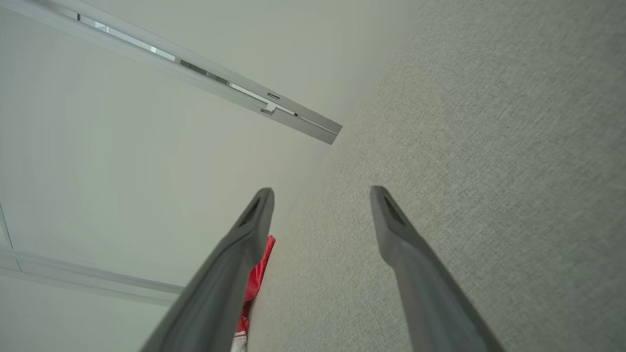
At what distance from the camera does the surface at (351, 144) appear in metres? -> 0.366 meters
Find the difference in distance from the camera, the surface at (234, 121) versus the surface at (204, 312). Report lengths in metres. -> 0.679 meters
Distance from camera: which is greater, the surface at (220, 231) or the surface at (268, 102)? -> The surface at (220, 231)
